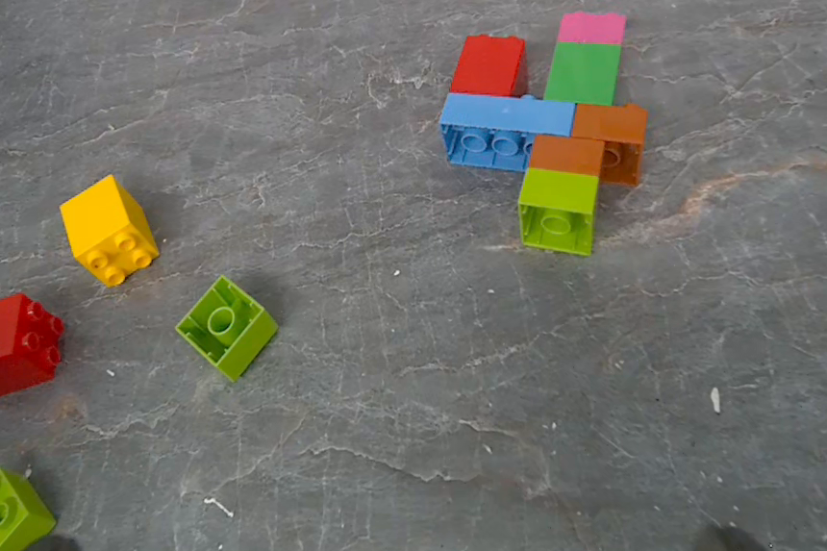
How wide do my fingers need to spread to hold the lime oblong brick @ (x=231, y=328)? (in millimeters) 38 millimeters
